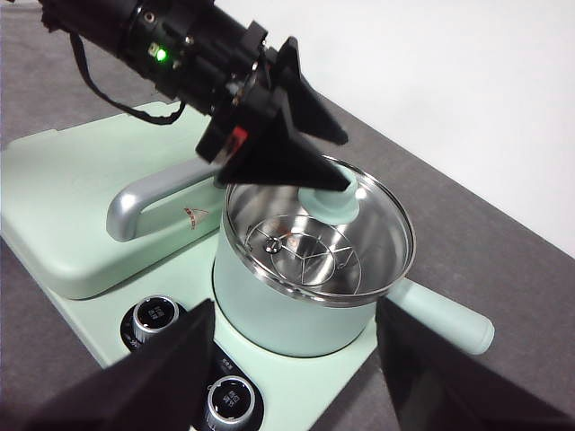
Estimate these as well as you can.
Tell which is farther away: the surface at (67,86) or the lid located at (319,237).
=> The surface at (67,86).
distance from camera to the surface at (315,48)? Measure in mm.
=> 751 millimetres.
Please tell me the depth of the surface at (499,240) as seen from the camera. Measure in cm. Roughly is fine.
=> 60 centimetres.
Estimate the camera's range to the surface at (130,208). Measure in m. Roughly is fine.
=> 0.31 metres.
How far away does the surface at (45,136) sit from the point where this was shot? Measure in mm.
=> 391 millimetres.
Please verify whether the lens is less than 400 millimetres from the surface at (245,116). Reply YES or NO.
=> YES.
